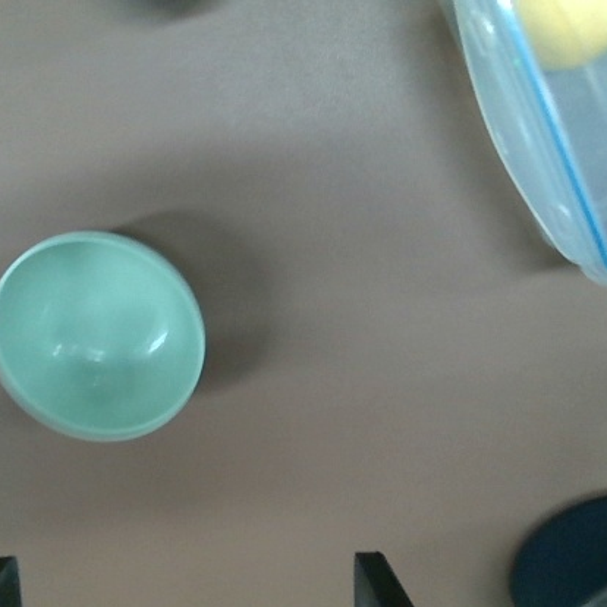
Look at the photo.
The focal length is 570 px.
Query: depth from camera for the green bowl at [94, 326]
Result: roughly 40.0 centimeters
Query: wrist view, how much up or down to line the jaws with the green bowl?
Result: 5.2 centimeters up
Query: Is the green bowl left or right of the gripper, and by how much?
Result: 8.0 centimeters to the left
